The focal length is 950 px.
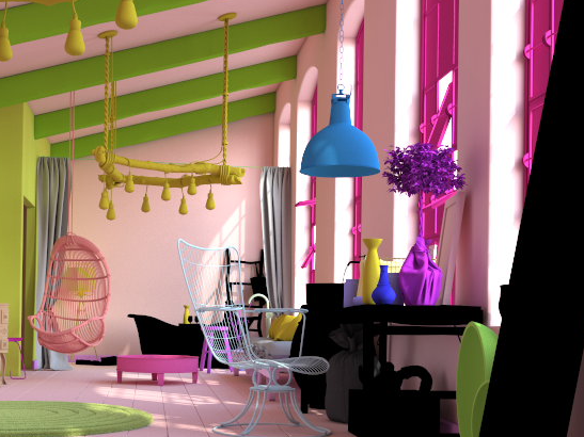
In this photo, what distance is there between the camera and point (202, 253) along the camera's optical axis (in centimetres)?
1429

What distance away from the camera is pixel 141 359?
959cm

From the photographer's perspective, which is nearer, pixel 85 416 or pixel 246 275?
pixel 85 416

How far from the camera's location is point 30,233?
39.6 ft

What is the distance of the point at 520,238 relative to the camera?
4.32 metres

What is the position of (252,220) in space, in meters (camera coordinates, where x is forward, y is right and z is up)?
(14.45, -0.60, -0.03)

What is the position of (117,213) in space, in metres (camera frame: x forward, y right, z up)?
(14.15, -2.62, 0.08)

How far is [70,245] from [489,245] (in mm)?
6256

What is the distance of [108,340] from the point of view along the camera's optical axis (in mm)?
13943

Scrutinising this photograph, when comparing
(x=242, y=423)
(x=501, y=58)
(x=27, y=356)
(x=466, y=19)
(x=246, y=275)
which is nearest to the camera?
(x=501, y=58)

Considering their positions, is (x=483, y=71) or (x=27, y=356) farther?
(x=27, y=356)

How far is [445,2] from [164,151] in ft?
26.0

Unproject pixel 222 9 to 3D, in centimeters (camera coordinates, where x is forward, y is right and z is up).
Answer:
(970, -71, 209)

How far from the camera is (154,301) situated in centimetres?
1410

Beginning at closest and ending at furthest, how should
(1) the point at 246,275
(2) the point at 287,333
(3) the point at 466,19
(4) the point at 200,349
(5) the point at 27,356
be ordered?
(3) the point at 466,19 → (2) the point at 287,333 → (5) the point at 27,356 → (4) the point at 200,349 → (1) the point at 246,275

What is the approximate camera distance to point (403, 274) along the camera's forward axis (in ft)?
17.8

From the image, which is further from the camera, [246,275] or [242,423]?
[246,275]

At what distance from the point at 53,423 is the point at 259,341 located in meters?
4.14

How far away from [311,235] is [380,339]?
16.5ft

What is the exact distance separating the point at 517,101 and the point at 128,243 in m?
9.51

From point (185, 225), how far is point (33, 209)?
9.17 feet

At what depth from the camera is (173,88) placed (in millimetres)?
12240

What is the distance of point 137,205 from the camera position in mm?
14206
